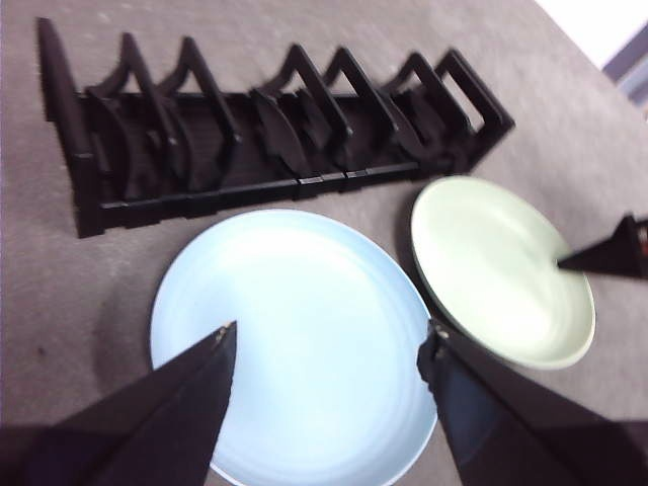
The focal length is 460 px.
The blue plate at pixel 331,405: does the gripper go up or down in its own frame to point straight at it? down
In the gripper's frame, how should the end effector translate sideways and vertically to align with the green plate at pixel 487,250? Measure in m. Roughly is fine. 0.16 metres to the right, then 0.10 metres down
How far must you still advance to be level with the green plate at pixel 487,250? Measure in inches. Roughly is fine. 12 inches
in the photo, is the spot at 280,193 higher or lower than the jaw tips higher
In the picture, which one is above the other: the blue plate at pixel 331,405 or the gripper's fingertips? the gripper's fingertips
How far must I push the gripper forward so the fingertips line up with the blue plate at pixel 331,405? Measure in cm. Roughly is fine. 14 centimetres
